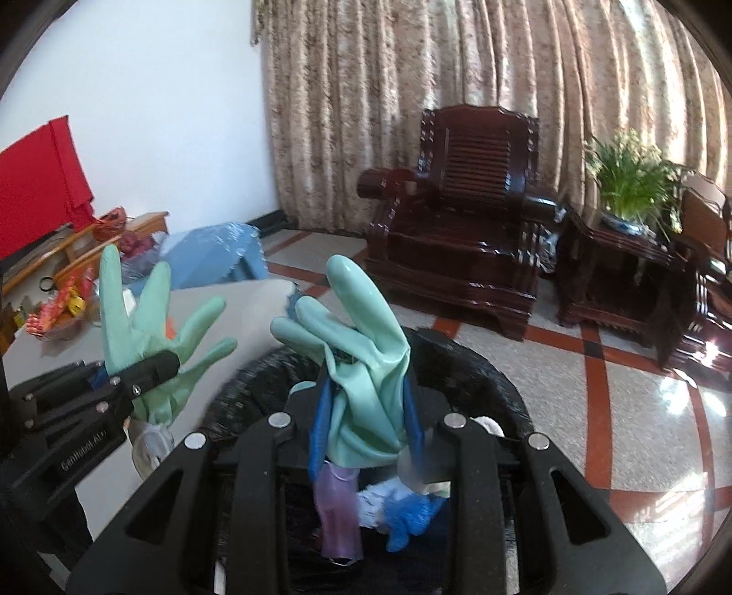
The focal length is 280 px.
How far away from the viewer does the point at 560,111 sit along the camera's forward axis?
101.8 cm

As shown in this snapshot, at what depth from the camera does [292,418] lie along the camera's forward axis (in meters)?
0.08

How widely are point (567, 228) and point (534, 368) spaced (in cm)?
98.4

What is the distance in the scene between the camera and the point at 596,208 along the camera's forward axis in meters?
1.14

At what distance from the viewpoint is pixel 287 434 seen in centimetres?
7.1

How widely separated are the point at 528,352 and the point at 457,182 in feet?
3.25

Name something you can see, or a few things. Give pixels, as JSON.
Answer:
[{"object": "blue glove", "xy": [412, 515]}, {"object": "purple wrapper", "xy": [339, 508]}]

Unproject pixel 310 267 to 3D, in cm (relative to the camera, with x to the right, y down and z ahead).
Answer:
(-36.1, -21.1, 176.0)

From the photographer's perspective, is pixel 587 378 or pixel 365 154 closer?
pixel 587 378

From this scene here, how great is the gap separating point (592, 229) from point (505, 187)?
0.58 metres

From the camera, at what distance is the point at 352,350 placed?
0.11 meters

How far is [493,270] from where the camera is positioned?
995 mm

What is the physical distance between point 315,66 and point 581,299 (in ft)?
7.74

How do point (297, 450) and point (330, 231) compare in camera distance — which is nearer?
point (297, 450)

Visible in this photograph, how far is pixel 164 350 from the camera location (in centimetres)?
13.5

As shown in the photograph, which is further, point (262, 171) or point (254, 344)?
point (262, 171)

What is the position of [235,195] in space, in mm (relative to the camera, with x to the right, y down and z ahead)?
(-1134, -904, 2110)

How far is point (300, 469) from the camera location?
0.06 metres
